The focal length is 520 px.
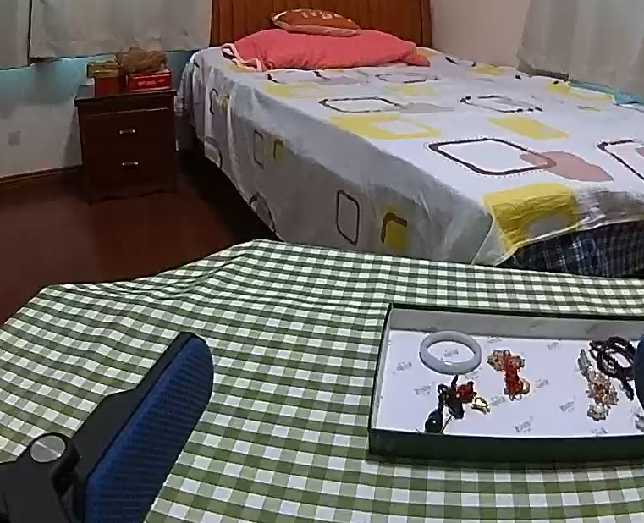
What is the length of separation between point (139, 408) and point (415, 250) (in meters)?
0.881

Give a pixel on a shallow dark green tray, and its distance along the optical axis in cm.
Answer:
[509, 449], 41.0 cm

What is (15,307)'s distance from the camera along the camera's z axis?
1487mm

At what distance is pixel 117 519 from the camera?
81 millimetres

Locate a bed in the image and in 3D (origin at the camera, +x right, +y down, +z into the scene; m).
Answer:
[468,153], at (0.296, -0.219, 1.016)

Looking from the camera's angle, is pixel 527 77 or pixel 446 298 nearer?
pixel 446 298

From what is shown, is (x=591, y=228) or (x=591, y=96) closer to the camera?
(x=591, y=228)

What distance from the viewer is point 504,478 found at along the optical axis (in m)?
0.406

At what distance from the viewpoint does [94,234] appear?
1941 millimetres

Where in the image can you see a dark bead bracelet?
(610, 353)

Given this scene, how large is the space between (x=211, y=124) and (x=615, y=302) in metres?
1.744

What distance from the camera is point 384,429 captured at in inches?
18.50

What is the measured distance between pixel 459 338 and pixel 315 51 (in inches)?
75.09

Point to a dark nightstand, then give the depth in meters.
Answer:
(129, 146), 2.161 meters

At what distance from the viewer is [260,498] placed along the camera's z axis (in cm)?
40.1

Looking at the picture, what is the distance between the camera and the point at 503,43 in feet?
8.049

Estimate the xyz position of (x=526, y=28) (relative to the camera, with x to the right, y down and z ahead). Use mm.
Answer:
(958, -1114, 2180)

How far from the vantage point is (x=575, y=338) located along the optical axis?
0.573m

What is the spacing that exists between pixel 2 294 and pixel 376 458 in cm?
158.3

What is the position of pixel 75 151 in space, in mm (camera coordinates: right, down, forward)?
(-1263, -499, 2388)

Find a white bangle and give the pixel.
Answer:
(449, 350)

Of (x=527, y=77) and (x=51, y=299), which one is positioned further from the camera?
(x=527, y=77)
